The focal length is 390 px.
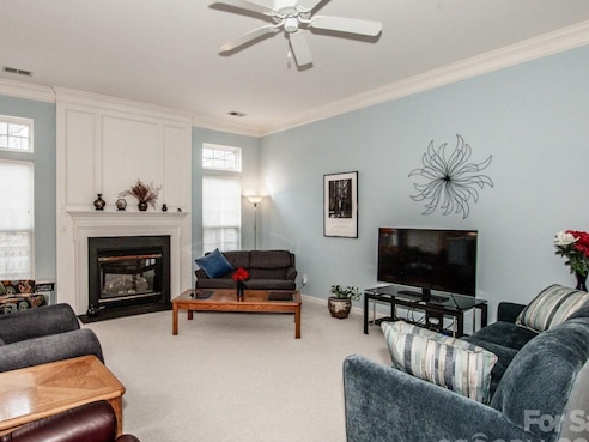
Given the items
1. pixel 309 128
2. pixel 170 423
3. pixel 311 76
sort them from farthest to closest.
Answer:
1. pixel 309 128
2. pixel 311 76
3. pixel 170 423

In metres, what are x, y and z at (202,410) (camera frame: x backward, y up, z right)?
(-2.70, -1.35, -0.66)

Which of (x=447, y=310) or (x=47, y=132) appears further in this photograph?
(x=47, y=132)

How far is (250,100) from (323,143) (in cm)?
130

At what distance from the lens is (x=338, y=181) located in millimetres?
5766

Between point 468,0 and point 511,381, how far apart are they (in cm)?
287

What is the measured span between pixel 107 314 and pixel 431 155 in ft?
15.4

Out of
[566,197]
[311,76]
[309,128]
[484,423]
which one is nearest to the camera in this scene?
[484,423]

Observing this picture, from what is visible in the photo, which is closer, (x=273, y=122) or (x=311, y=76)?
(x=311, y=76)

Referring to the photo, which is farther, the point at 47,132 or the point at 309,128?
the point at 309,128

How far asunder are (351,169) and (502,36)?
2.37 meters

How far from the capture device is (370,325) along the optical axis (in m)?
4.86

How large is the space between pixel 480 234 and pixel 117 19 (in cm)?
411

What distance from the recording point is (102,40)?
357cm

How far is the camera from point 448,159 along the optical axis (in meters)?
4.57

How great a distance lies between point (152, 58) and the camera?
4010 mm

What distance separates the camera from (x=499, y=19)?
345 centimetres

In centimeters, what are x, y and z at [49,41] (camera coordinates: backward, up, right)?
(-357, 173, -237)

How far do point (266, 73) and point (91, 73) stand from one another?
81.7 inches

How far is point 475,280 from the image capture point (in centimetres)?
416

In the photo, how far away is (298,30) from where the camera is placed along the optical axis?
275 cm

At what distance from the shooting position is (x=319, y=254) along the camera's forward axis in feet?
20.0

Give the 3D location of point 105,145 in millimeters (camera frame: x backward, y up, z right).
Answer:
(-5362, 1083, -2714)
